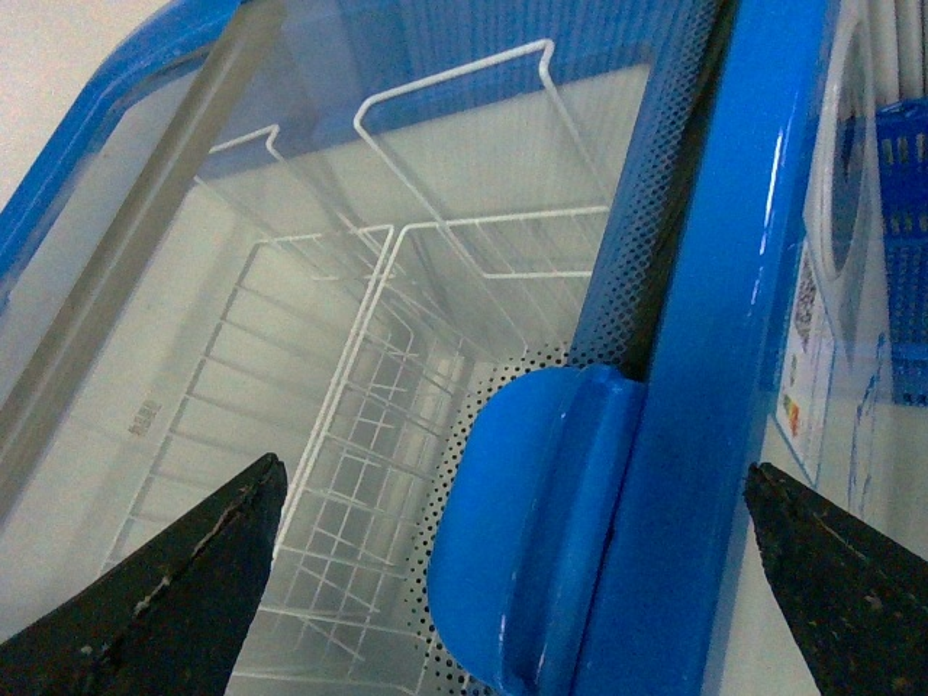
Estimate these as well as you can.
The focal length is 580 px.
You're looking through the wrist camera. How would you move to aim straight at the handle seen at x=531, y=537?
Answer:
0.6 cm to the right, 2.5 cm down
Need depth of the handle seen at x=531, y=537 from the camera.
Answer:
~12.3 cm
